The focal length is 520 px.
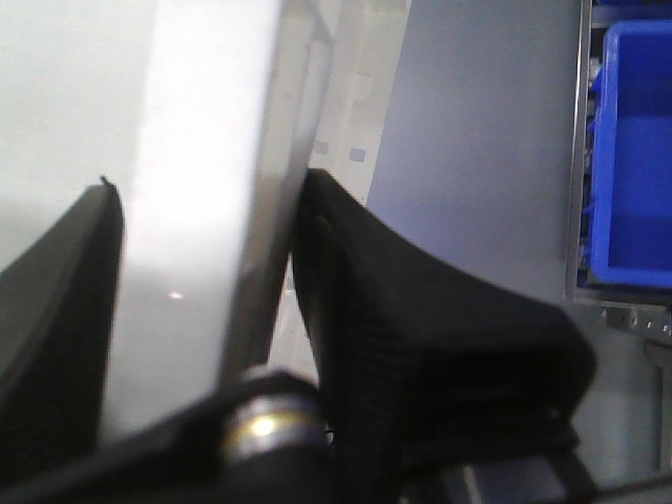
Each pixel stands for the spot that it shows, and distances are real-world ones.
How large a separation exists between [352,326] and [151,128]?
1.87 inches

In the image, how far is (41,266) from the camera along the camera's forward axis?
8.3 centimetres

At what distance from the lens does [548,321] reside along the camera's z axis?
6.2 cm

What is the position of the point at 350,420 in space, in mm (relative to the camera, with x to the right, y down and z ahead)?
(3, 30, 83)

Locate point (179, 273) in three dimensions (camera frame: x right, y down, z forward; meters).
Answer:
(-0.026, 0.006, 0.086)

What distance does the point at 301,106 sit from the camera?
0.349ft

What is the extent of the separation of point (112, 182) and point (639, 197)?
89.5cm

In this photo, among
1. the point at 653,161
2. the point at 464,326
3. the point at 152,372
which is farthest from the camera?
the point at 653,161

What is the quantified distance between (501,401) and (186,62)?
0.234 feet

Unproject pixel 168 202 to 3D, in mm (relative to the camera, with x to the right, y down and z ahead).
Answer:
(-28, -5, 87)

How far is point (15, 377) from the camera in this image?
0.06 metres

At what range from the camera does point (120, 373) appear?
0.09 metres

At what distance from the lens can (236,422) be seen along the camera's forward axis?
0.202ft

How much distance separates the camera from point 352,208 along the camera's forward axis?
0.11m

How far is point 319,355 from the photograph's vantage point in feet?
0.35

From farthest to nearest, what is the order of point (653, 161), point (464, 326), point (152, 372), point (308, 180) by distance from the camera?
point (653, 161)
point (308, 180)
point (152, 372)
point (464, 326)

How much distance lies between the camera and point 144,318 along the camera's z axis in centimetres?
8.6

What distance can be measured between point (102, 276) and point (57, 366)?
0.088 ft

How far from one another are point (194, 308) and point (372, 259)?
0.03m

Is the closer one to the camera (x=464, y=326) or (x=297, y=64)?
(x=464, y=326)

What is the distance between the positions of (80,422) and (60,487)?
3.7 cm

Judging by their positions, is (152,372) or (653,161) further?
(653,161)

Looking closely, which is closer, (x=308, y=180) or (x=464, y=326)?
(x=464, y=326)
